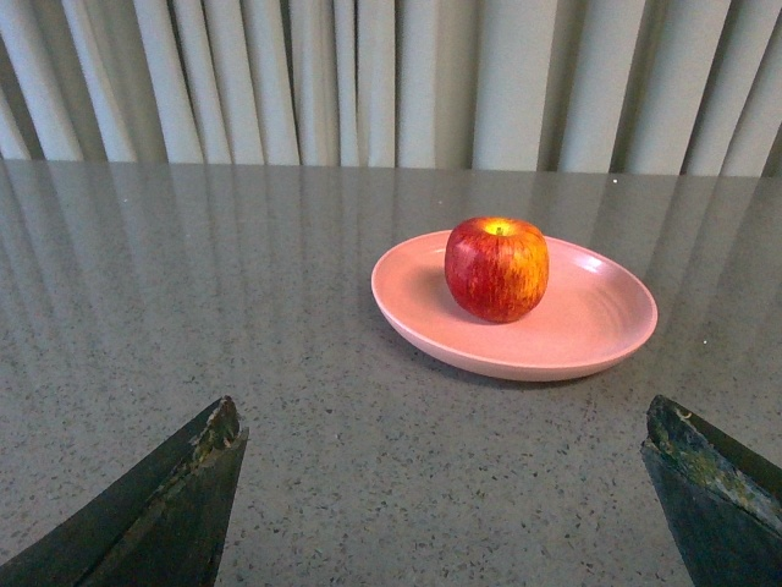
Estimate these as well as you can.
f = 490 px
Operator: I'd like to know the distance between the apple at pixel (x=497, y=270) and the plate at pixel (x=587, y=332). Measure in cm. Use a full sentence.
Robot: The distance separating the apple at pixel (x=497, y=270) and the plate at pixel (x=587, y=332) is roughly 8.1 cm.
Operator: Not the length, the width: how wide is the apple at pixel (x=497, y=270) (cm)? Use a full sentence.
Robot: The real-world width of the apple at pixel (x=497, y=270) is close to 6.8 cm.
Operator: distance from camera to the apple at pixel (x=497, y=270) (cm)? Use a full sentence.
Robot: By my estimate, the apple at pixel (x=497, y=270) is 30.9 cm from the camera.
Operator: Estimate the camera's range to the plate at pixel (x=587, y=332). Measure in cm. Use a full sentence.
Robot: In this image, the depth of the plate at pixel (x=587, y=332) is roughly 33.2 cm.
